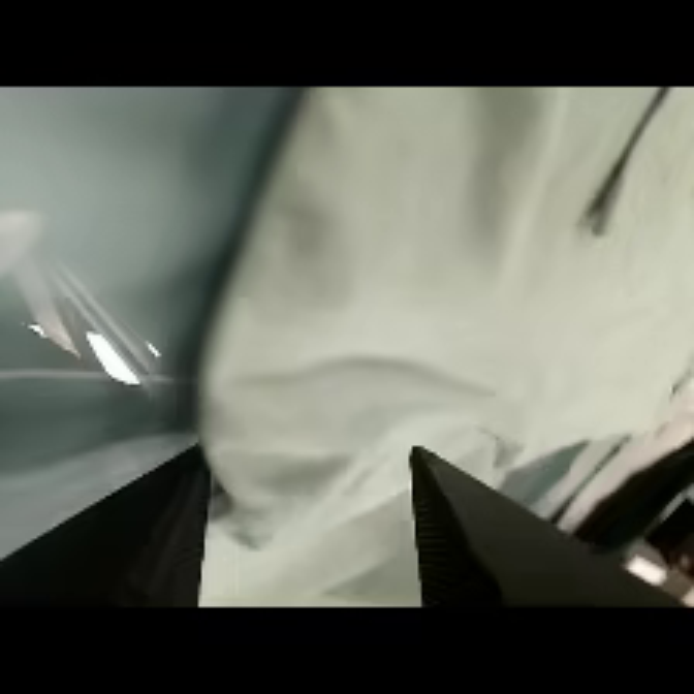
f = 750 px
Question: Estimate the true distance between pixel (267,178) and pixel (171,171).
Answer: 0.8 inches.

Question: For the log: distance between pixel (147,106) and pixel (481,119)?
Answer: 3.6 inches.

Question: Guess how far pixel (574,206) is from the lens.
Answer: 9.8 inches.

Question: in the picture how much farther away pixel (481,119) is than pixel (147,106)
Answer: 2.5 inches.

